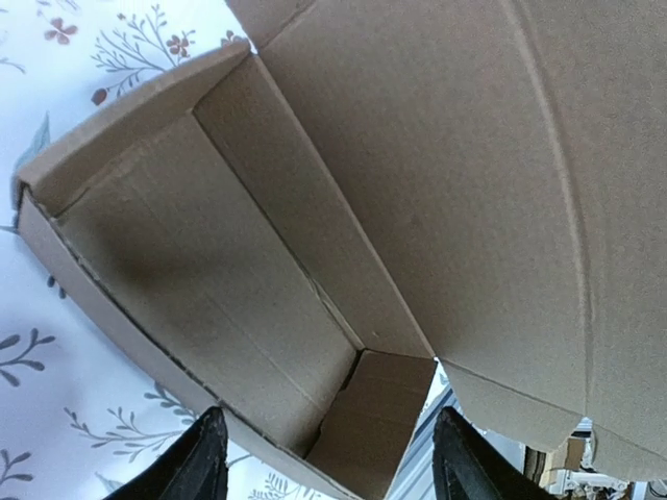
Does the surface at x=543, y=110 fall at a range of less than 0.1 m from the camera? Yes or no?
yes
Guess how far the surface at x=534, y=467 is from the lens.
0.620 m
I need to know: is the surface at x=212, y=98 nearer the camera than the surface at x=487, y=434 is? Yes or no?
yes
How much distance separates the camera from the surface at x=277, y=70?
0.106 m
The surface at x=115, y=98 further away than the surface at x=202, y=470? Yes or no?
yes
